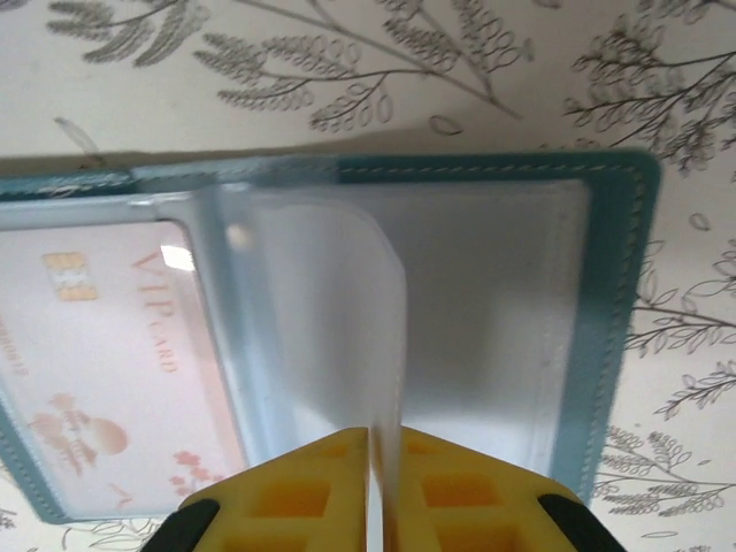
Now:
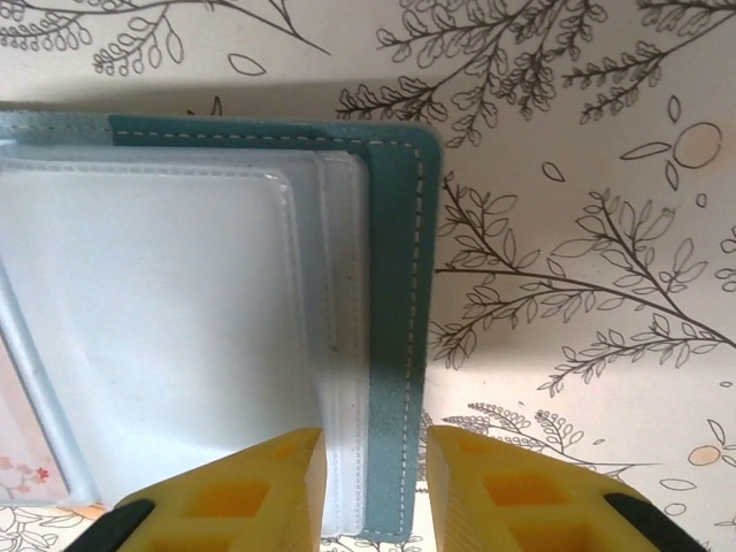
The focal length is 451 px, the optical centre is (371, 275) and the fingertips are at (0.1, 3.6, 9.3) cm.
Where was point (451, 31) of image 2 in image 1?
[630, 101]
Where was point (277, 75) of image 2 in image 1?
[471, 135]
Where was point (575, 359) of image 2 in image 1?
[693, 386]
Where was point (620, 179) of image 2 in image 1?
out of view
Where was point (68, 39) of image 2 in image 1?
[292, 101]
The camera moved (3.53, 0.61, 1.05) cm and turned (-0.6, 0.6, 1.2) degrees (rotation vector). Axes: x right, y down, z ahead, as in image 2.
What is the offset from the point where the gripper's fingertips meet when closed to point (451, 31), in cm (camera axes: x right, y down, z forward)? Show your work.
In image 1: (630, 101)
Lens distortion: small
Without the rotation = (630, 101) rotated by (0.6, -0.6, -1.2) degrees = (621, 91)
Parallax in x = 621 − 451 = 170 px
Pixels from centre = 621 − 371 = 250 px
Depth = (focal length × move right − pixels from centre × move ahead) ÷ parallax = (451 × 3.53 − 250 × 1.05) ÷ 170 = (1592.03 − 262.5) ÷ 170 = 1329.53 ÷ 170 = 7.8 cm
Right of the camera = (x − centre x) × depth ÷ focal length = (451 − 371) × 7.8 ÷ 451 = 1.4 cm
Down from the camera = (y − centre y) × depth ÷ focal length = (31 − 275) × 7.8 ÷ 451 = -4.2 cm
Offset = (right, down, depth) − fingertips = (1.4, -4.2, 7.8) − (0.1, 3.6, 9.3) = (1.3, -7.8, -1.5) cm
Between the fingers? no
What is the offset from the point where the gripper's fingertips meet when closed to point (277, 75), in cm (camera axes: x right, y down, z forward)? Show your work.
In image 1: (471, 135)
Lens distortion: small
Without the rotation = (471, 135) rotated by (0.6, -0.6, -1.2) degrees = (463, 128)
Parallax in x = 463 − 277 = 186 px
Pixels from centre = 463 − 371 = 92 px
Depth = (focal length × move right − pixels from centre × move ahead) ÷ parallax = (451 × 3.53 − 92 × 1.05) ÷ 186 = (1592.03 − 96.6) ÷ 186 = 1495.43 ÷ 186 = 8.0 cm
Right of the camera = (x − centre x) × depth ÷ focal length = (277 − 371) × 8.0 ÷ 451 = -1.7 cm
Down from the camera = (y − centre y) × depth ÷ focal length = (75 − 275) × 8.0 ÷ 451 = -3.5 cm
Offset = (right, down, depth) − fingertips = (-1.7, -3.5, 8.0) − (0.1, 3.6, 9.3) = (-1.8, -7.1, -1.3) cm
Between the fingers? no
